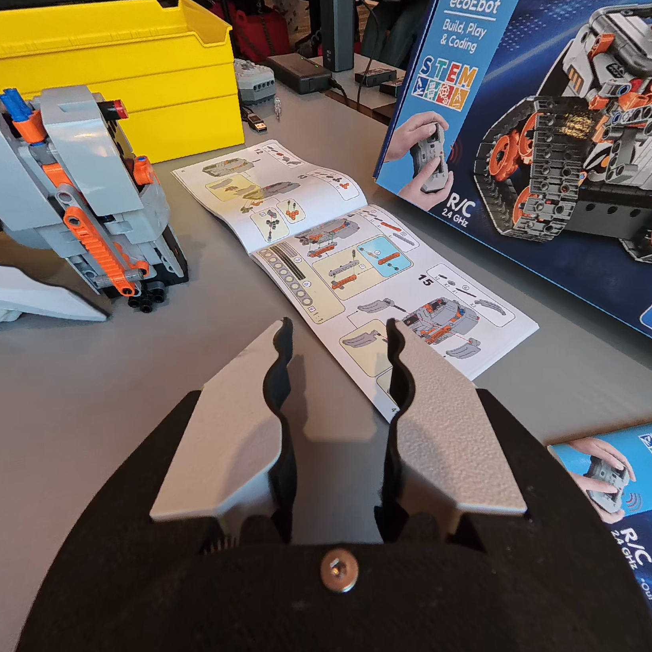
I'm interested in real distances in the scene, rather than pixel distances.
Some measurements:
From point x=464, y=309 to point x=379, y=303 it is 60 millimetres.
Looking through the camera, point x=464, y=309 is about 219 millimetres away.
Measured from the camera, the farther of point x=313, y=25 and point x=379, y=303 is point x=313, y=25.
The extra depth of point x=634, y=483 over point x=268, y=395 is 46 millimetres.
